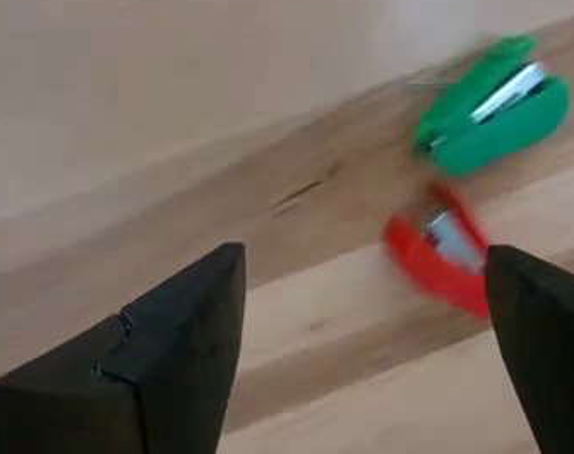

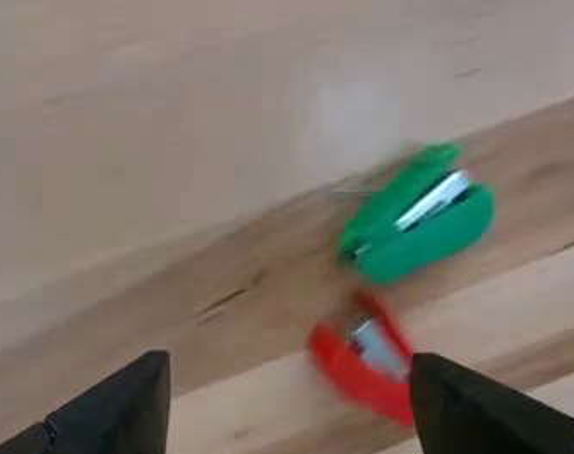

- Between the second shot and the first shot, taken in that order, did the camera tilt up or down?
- Down.
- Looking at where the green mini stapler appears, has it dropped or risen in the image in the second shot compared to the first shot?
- Dropped.
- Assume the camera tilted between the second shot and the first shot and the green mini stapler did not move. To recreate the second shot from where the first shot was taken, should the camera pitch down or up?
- Up.
